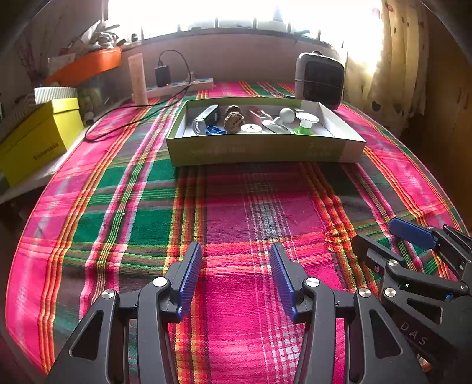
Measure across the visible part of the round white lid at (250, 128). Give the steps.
True span ~ 2.7 cm
Edge pixels: (240, 128), (262, 128)
Span in pixels = 262 - 240 = 22 px
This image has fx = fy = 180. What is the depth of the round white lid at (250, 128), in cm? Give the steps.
Distance = focal length * true span / span in pixels = 180 * 2.7 / 22 = 22.1 cm
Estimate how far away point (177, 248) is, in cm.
12.9
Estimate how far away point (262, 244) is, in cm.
13.3
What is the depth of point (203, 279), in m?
0.113
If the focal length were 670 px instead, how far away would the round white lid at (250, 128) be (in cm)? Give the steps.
Distance = focal length * true span / span in pixels = 670 * 2.7 / 22 = 82.2 cm
